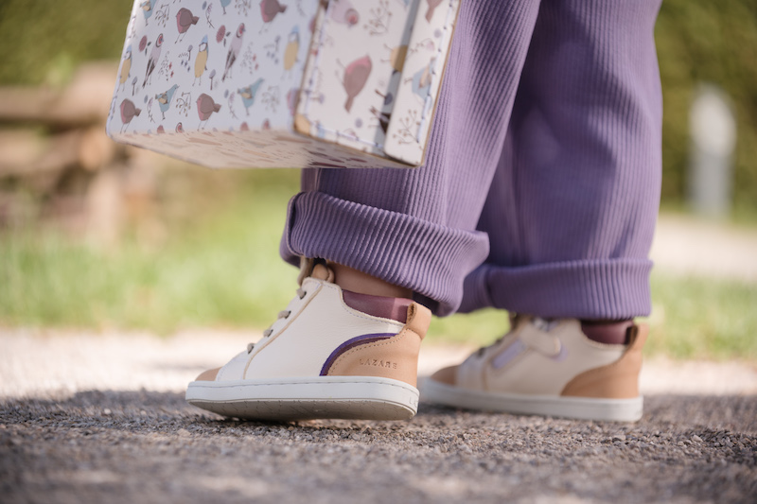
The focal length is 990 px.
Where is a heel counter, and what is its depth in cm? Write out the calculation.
Location: (388, 353)
Endpoints: (328, 375), (430, 321)
Size in pixels = sqrt((430 - 328)**2 + (375 - 321)**2) = 115 px
Real size ~ 7.6 cm
Depth = focal length * real size / size in pixels = 990 * 7.6 / 115 = 65.4 cm
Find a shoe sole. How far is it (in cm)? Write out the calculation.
Location: (308, 397)
Endpoints: (186, 397), (417, 399)
Size in pixels = sqrt((417 - 186)**2 + (399 - 397)**2) = 231 px
Real size ~ 15.1 cm
Depth = focal length * real size / size in pixels = 990 * 15.1 / 231 = 64.7 cm
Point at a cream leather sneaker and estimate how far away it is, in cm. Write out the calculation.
Location: (325, 359)
Endpoints: (186, 395), (425, 333)
Size in pixels = sqrt((425 - 186)**2 + (395 - 333)**2) = 247 px
Real size ~ 16.4 cm
Depth = focal length * real size / size in pixels = 990 * 16.4 / 247 = 65.7 cm
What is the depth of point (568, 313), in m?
0.763
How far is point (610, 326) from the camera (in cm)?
77.4
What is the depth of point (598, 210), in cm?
76.2
